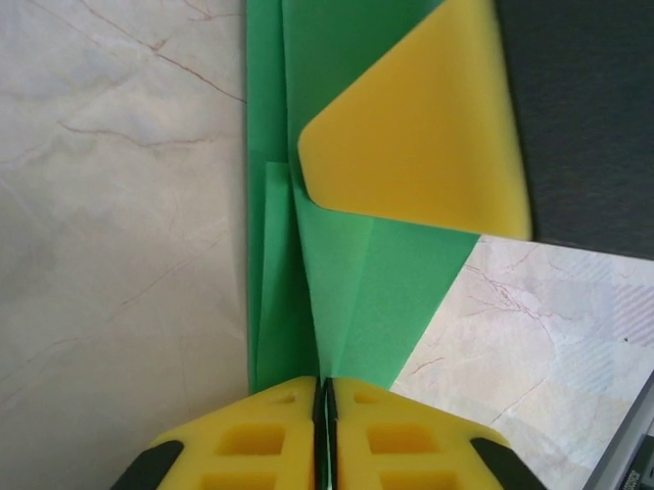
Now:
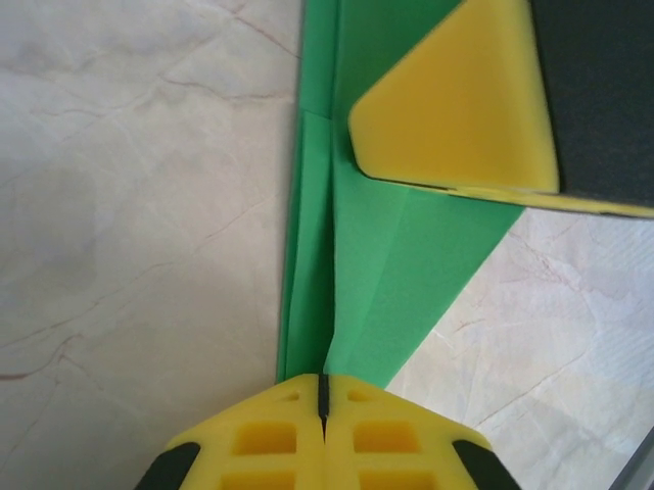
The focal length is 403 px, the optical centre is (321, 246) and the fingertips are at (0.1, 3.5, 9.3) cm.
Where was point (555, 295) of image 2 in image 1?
[514, 324]
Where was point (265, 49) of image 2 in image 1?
[192, 88]
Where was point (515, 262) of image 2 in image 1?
[473, 296]
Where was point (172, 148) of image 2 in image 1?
[76, 206]
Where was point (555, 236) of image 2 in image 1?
[514, 265]
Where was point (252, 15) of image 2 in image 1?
[177, 51]
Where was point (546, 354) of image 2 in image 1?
[506, 384]
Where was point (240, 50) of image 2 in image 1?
[162, 91]
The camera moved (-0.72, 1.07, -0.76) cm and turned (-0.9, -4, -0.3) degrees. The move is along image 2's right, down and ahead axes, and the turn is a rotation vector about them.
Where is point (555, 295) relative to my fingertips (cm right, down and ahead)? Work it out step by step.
Match in image 1: (514, 324)
Lens distortion: small
With the camera's turn undone = (514, 324) rotated by (0.9, 4, 0.3) degrees = (549, 321)
Parallax in y = 321 - 295 = 26 px
Pixels from centre = 321 - 246 = 75 px
Depth = (focal length · move down - pixels from centre · move ahead) / parallax = (403 · 1.07 - 75 · (-0.76)) / 26 = (431.21 - (-57)) / 26 = 488.21 / 26 = 18.8 cm
Right of the camera ≈ 11.1 cm
Down from the camera ≈ 2.3 cm
Offset = (right, down, depth) - fingertips = (11.1, 2.3, 18.8) - (0.1, 3.5, 9.3) = (11.0, -1.2, 9.5) cm
If I closed now, would that point be between the fingertips? no
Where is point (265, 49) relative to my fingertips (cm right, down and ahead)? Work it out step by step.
Match in image 1: (192, 88)
Lens distortion: small
With the camera's turn undone = (192, 88) rotated by (0.9, 4, 0.3) degrees = (223, 83)
Parallax in x = 223 - 265 = -42 px
Pixels from centre = 223 - 321 = -98 px
Depth = (focal length · move right - pixels from centre · move ahead) / parallax = (403 · (-0.72) - (-98) · (-0.76)) / (-42) = (-290.16 - 74.48) / (-42) = -364.64 / (-42) = 8.7 cm
Right of the camera = (x - centre x) · depth / focal length = (265 - 321) · 8.7 / 403 = -1.2 cm
Down from the camera = (y - centre y) · depth / focal length = (49 - 246) · 8.7 / 403 = -4.3 cm
Offset = (right, down, depth) - fingertips = (-1.2, -4.3, 8.7) - (0.1, 3.5, 9.3) = (-1.3, -7.8, -0.6) cm
If I closed now, would that point be between the fingertips? no
